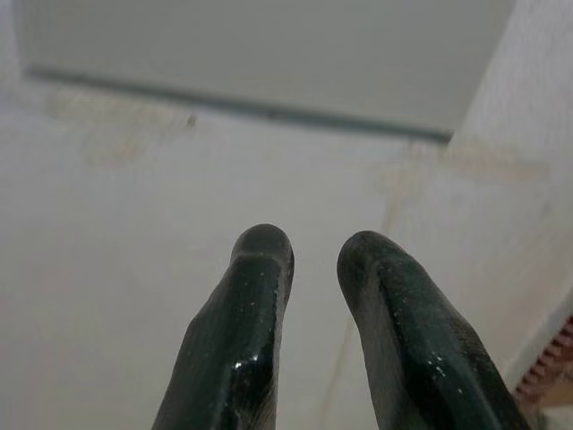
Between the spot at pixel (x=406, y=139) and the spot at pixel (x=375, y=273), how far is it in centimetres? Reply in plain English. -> The distance of the spot at pixel (x=375, y=273) from the spot at pixel (x=406, y=139) is about 24.9 cm.
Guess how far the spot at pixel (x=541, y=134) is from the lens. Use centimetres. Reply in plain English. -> From where the picture was taken, the spot at pixel (x=541, y=134) is about 33.4 cm away.
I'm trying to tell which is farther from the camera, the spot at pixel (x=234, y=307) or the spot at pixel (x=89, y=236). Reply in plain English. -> Measured from the camera, the farther of the spot at pixel (x=234, y=307) and the spot at pixel (x=89, y=236) is the spot at pixel (x=89, y=236).
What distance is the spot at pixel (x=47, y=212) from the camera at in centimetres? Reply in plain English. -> Relative to the camera, the spot at pixel (x=47, y=212) sits at a depth of 26.8 cm.
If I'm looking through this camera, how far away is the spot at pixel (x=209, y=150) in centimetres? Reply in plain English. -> The z-distance from the camera to the spot at pixel (x=209, y=150) is 27.0 cm.
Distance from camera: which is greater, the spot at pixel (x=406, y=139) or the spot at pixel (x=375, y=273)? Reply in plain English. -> Between the spot at pixel (x=406, y=139) and the spot at pixel (x=375, y=273), the object deeper in the scene is the spot at pixel (x=406, y=139).
